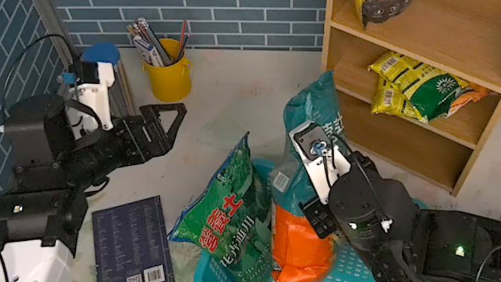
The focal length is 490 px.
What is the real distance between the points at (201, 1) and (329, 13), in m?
0.421
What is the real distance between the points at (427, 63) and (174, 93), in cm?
58.7
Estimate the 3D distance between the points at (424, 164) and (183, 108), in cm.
55.6
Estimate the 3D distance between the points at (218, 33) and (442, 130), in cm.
60.3
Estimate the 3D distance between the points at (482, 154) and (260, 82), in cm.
52.8
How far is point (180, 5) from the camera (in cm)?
114.8
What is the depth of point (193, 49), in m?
1.258
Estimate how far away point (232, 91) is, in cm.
116.8
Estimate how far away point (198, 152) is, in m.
1.062
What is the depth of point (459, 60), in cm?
78.9
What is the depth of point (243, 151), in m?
0.800
